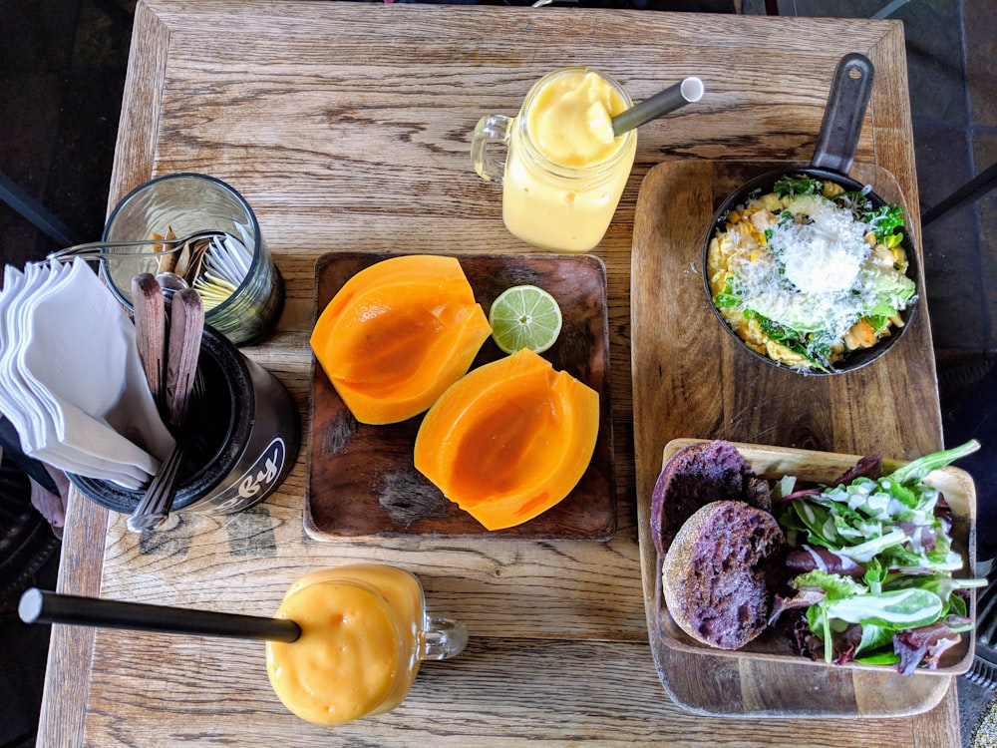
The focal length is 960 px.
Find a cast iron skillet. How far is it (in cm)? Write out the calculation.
Location: (836, 172)
Endpoints: (804, 372), (845, 55)
Size in the image = sqrt((845 - 804)^2 + (372 - 55)^2) = 320 px
Real size: about 25.9 cm
Distance = focal length * real size / size in the image = 960 * 25.9 / 320 = 77.7 cm
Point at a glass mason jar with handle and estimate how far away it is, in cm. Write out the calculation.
Location: (559, 159)
Endpoints: (541, 246), (579, 67)
Size in the image = sqrt((579 - 541)^2 + (246 - 67)^2) = 183 px
Real size: about 13.5 cm
Distance = focal length * real size / size in the image = 960 * 13.5 / 183 = 70.8 cm
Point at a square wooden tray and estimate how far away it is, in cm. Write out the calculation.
Location: (382, 453)
Endpoints: (307, 528), (603, 315)
Size in the image = sqrt((603 - 307)^2 + (528 - 315)^2) = 365 px
Real size: about 28.6 cm
Distance = focal length * real size / size in the image = 960 * 28.6 / 365 = 75.2 cm
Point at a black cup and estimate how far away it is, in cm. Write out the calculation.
Location: (224, 439)
Endpoints: (131, 513), (280, 383)
Size in the image = sqrt((280 - 131)^2 + (513 - 383)^2) = 198 px
Real size: about 13.8 cm
Distance = focal length * real size / size in the image = 960 * 13.8 / 198 = 66.9 cm
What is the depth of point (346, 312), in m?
0.745
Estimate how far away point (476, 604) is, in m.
0.767
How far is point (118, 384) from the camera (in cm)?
58.9
